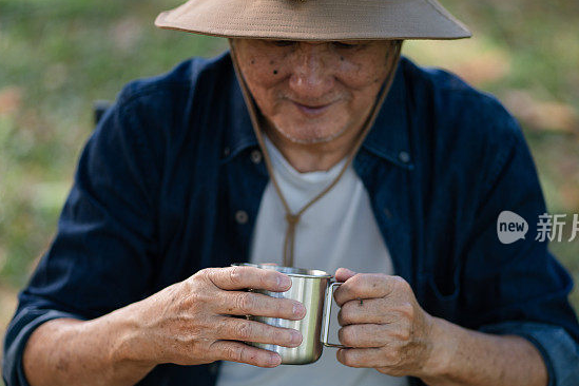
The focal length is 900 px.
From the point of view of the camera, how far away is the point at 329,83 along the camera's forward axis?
2.15 metres

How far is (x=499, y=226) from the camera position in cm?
234

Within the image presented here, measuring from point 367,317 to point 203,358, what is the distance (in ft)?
1.18

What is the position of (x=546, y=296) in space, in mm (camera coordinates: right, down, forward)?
(676, 273, 2342)

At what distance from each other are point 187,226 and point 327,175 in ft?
1.30

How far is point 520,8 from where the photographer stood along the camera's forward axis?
255 inches

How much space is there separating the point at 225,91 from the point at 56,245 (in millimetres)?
622

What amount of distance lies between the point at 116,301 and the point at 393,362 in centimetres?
80

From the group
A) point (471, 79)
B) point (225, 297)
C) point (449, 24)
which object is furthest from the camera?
point (471, 79)

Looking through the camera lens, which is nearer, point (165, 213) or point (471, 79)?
point (165, 213)

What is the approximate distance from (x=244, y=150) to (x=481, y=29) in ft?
13.8

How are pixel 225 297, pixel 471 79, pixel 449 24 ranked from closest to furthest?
pixel 225 297 < pixel 449 24 < pixel 471 79

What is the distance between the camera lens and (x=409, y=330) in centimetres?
193

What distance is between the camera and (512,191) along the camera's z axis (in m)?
2.36

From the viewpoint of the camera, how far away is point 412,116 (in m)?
2.45

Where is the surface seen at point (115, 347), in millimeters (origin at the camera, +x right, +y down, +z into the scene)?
(-402, 357, 2075)

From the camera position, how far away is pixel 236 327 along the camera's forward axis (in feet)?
6.00

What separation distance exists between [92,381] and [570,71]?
441cm

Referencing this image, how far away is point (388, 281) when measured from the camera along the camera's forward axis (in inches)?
74.9

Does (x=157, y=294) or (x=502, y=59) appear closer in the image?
(x=157, y=294)

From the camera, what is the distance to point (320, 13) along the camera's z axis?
2.03 meters

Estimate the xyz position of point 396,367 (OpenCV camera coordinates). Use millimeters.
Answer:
(239, 392, 2005)
